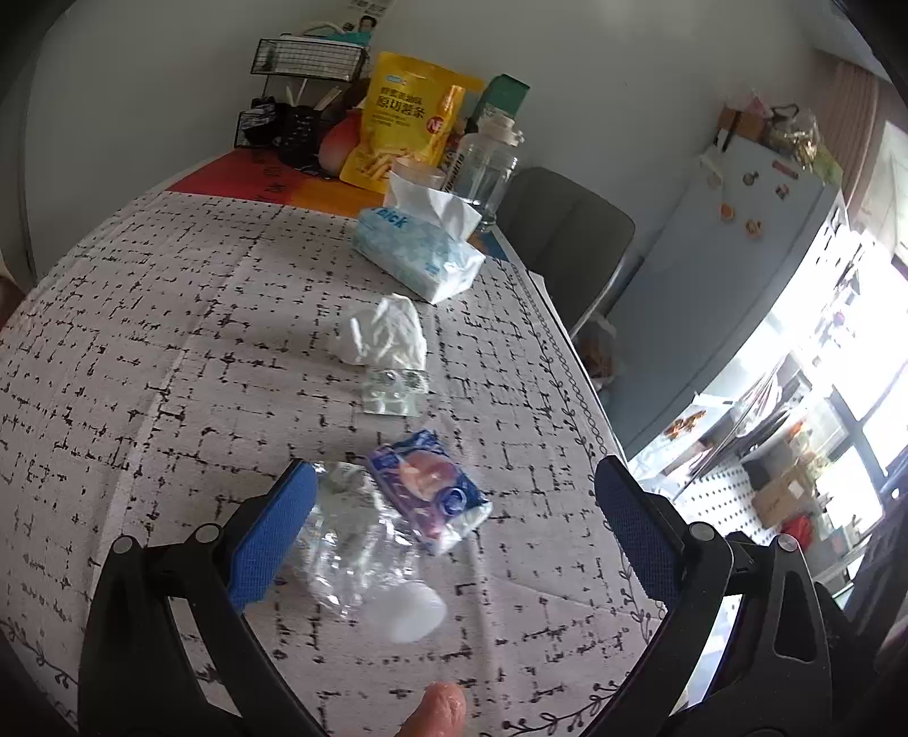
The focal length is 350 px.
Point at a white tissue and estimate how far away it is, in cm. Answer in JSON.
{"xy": [383, 336], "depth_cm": 25.9}
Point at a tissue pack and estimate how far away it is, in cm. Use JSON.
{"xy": [436, 265], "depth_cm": 36.6}
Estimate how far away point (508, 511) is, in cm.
23.5
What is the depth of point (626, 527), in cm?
8.2
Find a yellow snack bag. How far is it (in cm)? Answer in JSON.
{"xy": [414, 98], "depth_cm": 51.6}
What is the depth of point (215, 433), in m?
0.187
